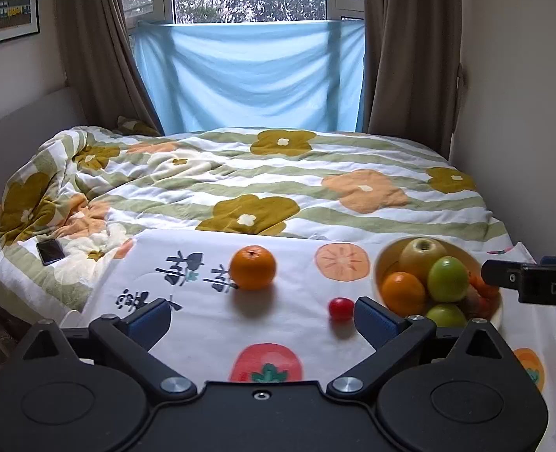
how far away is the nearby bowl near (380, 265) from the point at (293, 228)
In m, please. 0.397
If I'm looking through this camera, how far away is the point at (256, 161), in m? 1.125
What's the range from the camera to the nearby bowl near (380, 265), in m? 0.376
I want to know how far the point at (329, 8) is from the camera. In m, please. 1.226
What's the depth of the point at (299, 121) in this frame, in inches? 63.5
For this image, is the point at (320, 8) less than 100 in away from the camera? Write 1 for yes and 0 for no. 1
